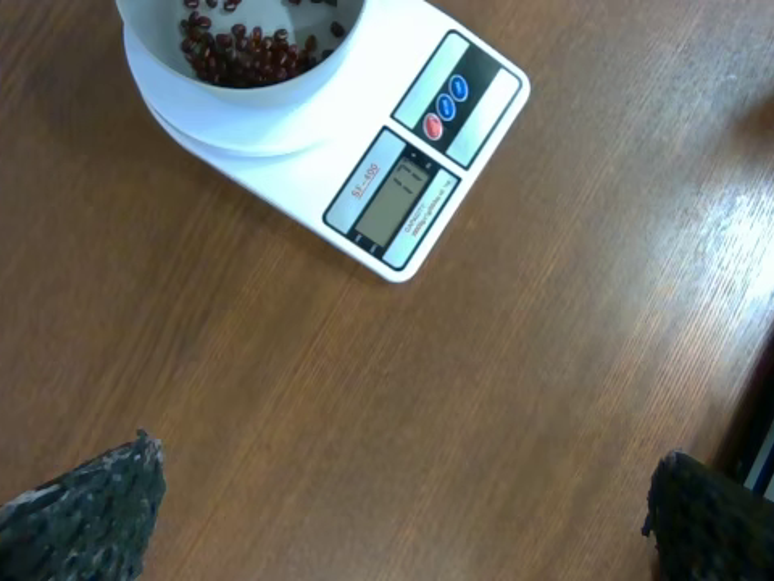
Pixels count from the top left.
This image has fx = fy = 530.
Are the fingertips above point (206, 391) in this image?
no
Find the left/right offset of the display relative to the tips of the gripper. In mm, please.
left: 5
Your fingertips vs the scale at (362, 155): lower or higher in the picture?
lower
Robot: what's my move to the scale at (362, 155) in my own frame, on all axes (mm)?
left: 31 / up: 9 / forward: 237
